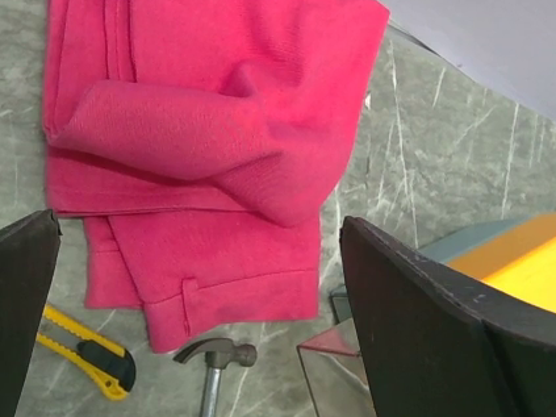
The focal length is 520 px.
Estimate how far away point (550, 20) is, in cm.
55.6
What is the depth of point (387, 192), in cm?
54.0
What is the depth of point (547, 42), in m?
0.591
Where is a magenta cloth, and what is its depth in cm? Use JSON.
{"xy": [208, 70], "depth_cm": 43.1}
